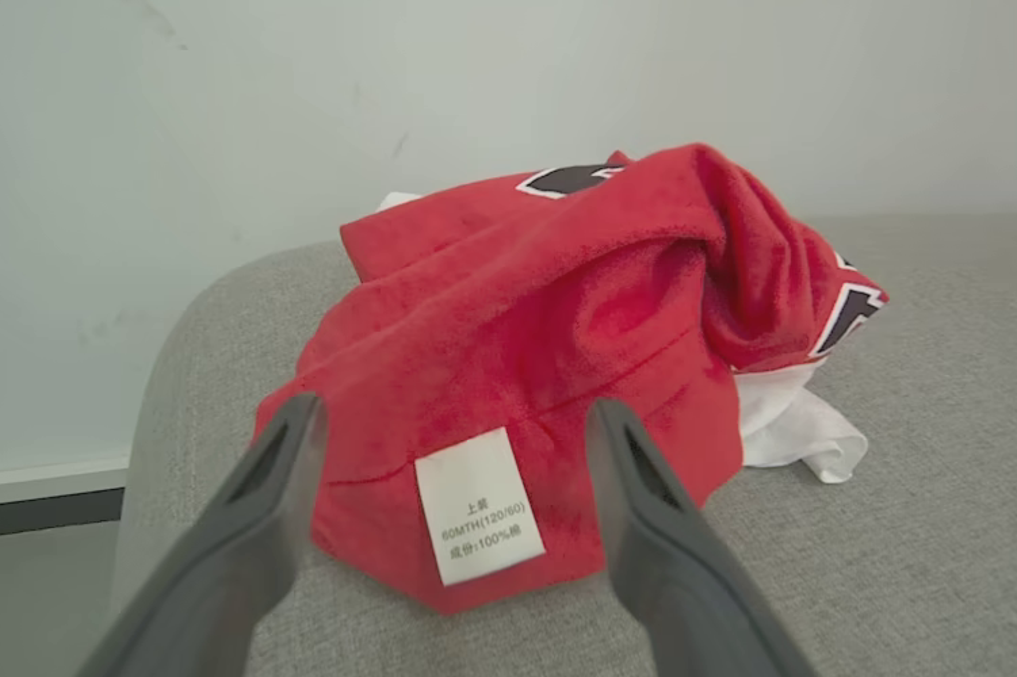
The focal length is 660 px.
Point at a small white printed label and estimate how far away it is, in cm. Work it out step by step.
Pixel: (482, 526)
Edge pixels: (455, 445), (494, 570)
Span in the image = √((494 - 455)² + (570 - 445)²) = 131 px
Real span ≈ 3.1 cm
Depth = focal length · real span / span in the image = 660 · 3.1 / 131 = 15.6 cm
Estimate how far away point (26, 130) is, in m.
0.415
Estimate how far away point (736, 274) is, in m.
0.166
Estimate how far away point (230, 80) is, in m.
0.432
